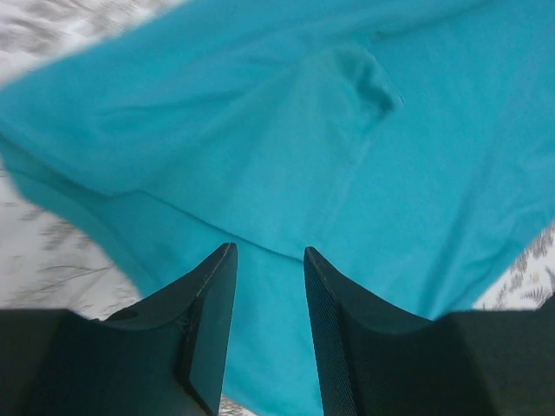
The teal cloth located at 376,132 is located 15.0 cm from the end effector's fingertips.
